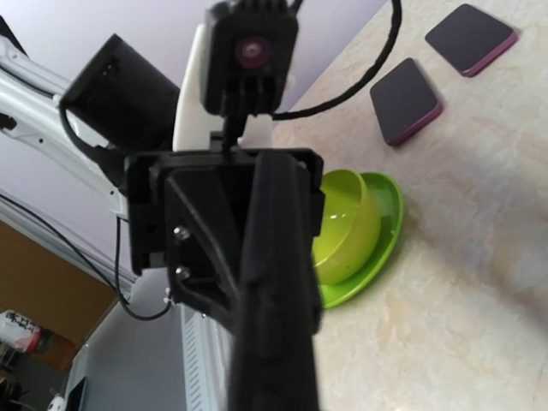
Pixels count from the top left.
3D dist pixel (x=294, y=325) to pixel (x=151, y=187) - 14.7 cm
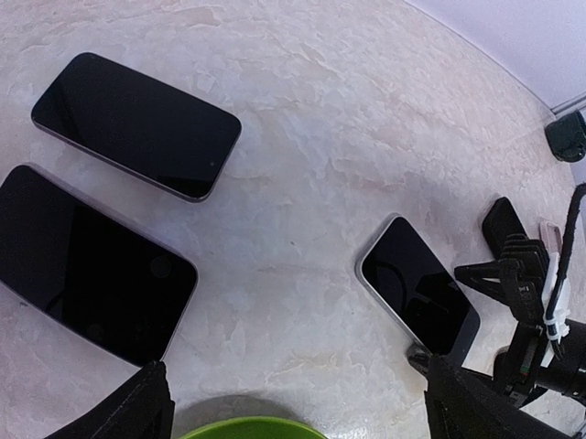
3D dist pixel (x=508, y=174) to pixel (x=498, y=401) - 41.5 cm
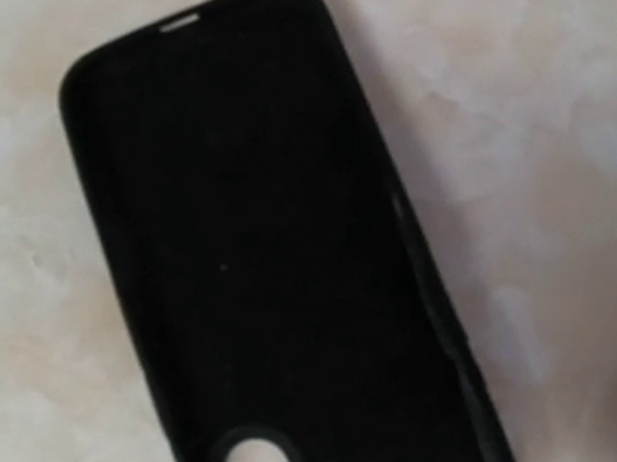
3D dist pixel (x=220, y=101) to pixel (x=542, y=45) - 8.8 cm
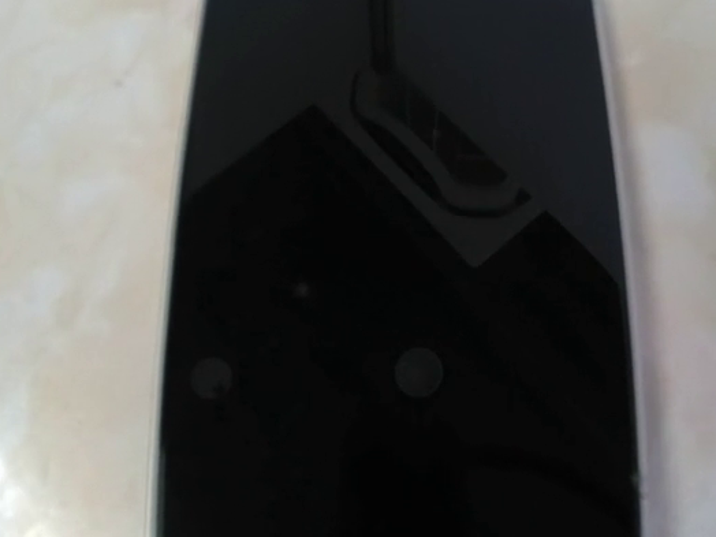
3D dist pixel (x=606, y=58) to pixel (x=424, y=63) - 3.4 cm
